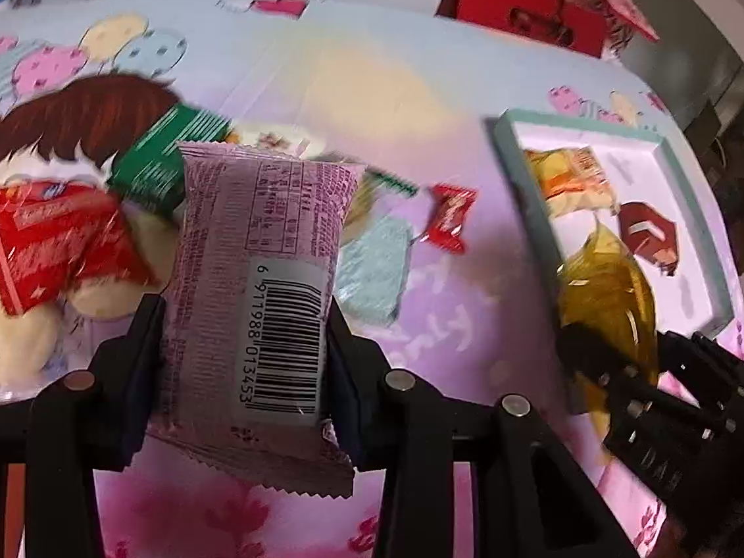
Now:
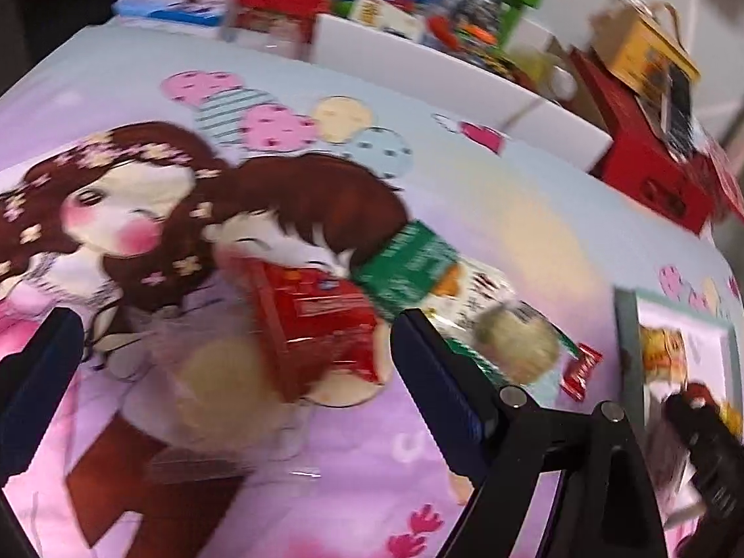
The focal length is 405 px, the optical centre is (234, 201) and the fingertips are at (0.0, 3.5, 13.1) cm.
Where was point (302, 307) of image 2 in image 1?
[19, 221]
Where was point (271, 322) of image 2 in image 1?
out of view
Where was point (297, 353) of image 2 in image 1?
[15, 267]
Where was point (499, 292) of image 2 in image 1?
[296, 148]
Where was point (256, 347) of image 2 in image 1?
out of view
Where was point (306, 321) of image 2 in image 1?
[25, 233]
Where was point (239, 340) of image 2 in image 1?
out of view
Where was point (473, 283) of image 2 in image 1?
[254, 147]
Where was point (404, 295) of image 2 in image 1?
[156, 180]
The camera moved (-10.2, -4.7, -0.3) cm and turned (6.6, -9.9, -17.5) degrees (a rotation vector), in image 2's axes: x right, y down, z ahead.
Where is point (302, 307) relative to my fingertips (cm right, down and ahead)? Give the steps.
Match in image 1: (19, 221)
Lens distortion: too large to triangulate
Depth ≈ 18.4 cm
Right of the camera ≈ 3.2 cm
Down from the camera ≈ 5.0 cm
Offset = (right, down, depth) − fingertips = (3.2, 5.0, 18.4) − (0.0, 3.5, 13.1) = (3.2, 1.5, 5.3) cm
Between the fingers? no
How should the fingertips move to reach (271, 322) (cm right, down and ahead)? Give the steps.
Match in image 1: out of view, so can't triangulate
Depth ≈ 17.9 cm
Right of the camera ≈ 1.7 cm
Down from the camera ≈ 5.5 cm
Offset = (right, down, depth) − fingertips = (1.7, 5.5, 17.9) − (0.0, 3.5, 13.1) = (1.7, 2.0, 4.8) cm
Between the fingers? no
